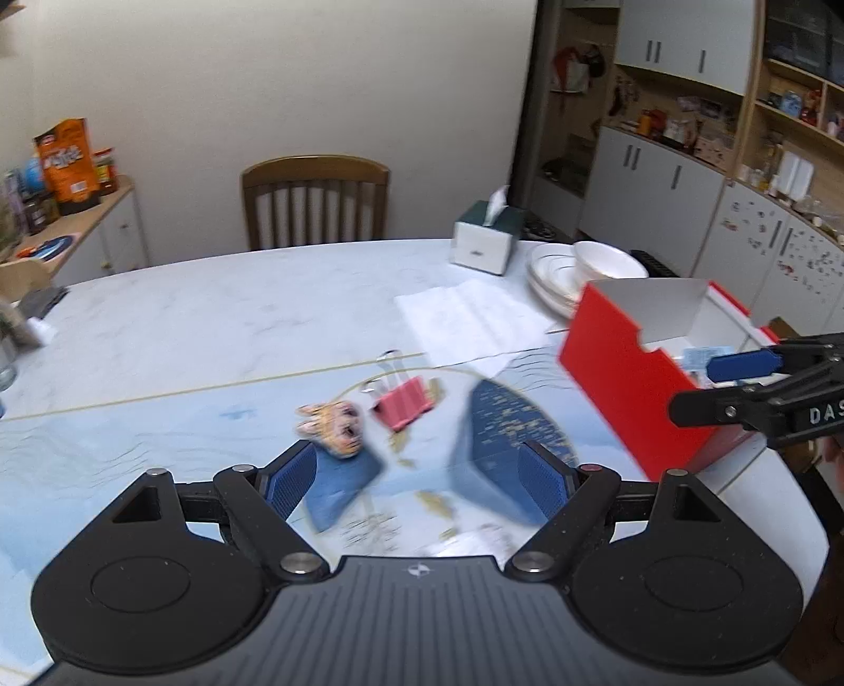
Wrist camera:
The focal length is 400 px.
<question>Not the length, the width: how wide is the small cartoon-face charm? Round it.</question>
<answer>5 cm</answer>
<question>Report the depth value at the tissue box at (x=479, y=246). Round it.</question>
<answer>59 cm</answer>
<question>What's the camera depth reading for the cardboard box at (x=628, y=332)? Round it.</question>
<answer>34 cm</answer>
